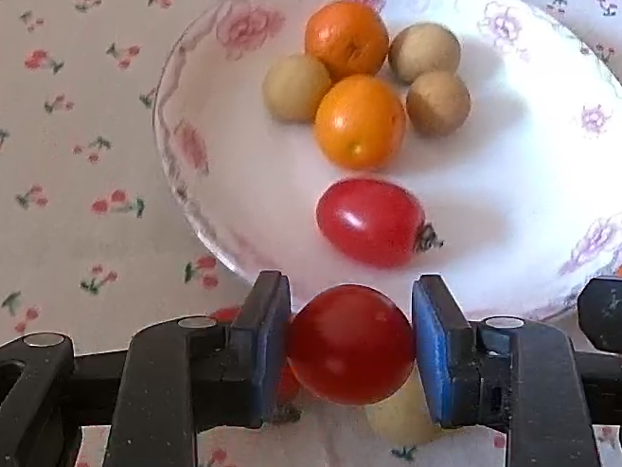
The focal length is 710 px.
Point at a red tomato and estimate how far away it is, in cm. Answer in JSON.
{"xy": [349, 340], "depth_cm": 13.6}
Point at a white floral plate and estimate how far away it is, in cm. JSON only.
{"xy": [539, 195], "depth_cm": 27.0}
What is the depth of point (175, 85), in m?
0.250
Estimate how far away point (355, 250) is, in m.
0.229
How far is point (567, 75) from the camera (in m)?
0.294
